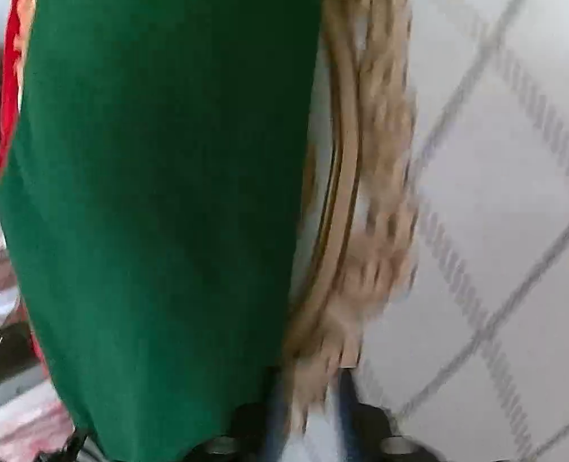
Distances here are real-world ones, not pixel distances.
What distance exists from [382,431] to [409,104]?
9.5cm

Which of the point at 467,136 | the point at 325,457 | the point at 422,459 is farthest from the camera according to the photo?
the point at 325,457

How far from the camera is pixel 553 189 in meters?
0.075

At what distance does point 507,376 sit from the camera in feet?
0.290

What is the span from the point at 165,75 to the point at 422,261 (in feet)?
0.337

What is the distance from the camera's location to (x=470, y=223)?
9.3cm

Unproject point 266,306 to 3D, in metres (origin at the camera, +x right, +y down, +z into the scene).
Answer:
(-0.006, 0.027, 0.121)

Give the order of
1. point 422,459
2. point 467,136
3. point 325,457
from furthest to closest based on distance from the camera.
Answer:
point 325,457 → point 467,136 → point 422,459

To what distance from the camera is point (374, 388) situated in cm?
12.1

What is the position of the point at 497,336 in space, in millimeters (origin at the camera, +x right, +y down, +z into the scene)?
(66, 31, 90)

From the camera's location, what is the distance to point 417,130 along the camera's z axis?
0.320 ft

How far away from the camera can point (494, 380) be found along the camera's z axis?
0.092 m

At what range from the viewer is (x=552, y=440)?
0.078 meters

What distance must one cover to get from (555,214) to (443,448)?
0.096 meters

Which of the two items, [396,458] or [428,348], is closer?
[396,458]

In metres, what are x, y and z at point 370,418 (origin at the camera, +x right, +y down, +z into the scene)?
(0.024, 0.051, 0.084)

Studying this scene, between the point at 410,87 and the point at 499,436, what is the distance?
0.123m

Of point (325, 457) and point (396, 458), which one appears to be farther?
point (325, 457)

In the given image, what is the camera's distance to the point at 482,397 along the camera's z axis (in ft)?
0.310

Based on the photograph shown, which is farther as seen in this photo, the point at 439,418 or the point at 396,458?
the point at 439,418

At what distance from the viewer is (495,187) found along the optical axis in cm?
8.6

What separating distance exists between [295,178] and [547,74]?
8.3cm

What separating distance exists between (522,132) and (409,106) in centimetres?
3.5
